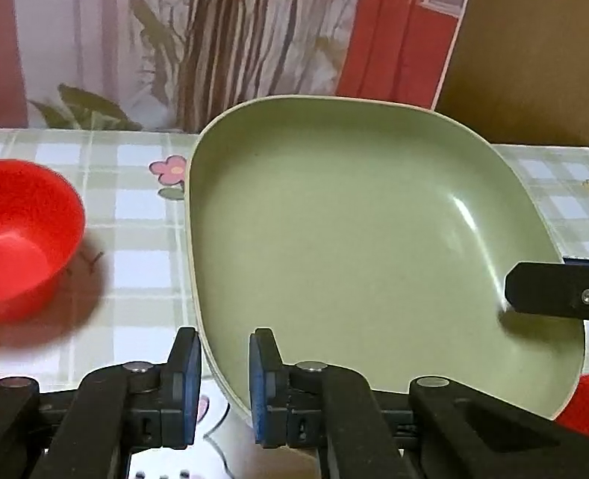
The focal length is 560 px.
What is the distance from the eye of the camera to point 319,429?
100 mm

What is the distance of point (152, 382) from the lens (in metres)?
0.11

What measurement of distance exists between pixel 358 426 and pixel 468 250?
16.1 cm

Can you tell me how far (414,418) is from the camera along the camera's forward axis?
93 mm

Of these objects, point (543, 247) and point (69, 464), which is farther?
point (543, 247)

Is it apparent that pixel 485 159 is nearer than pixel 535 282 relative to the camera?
No

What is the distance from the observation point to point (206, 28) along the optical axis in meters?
0.45

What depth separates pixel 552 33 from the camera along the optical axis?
53.7cm

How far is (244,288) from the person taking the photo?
19.1cm

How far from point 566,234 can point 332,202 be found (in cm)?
34.7

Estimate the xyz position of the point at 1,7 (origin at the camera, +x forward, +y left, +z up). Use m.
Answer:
(0.378, 0.233, 0.186)

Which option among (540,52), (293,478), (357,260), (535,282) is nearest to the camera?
(535,282)

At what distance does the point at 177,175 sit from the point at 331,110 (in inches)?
8.94

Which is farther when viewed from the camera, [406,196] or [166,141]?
[166,141]

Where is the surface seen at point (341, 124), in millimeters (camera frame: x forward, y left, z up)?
(230, -20, 48)

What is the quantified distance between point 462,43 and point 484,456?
529 mm

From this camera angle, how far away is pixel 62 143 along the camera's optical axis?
429mm

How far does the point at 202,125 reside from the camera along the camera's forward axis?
0.53 meters

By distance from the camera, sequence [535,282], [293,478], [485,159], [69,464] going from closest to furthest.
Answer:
[69,464] → [535,282] → [485,159] → [293,478]

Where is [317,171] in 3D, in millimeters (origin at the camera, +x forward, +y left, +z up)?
(230, -10, 28)

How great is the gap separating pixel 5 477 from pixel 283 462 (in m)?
0.22

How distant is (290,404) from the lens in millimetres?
106

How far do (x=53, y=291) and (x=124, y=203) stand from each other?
0.354ft
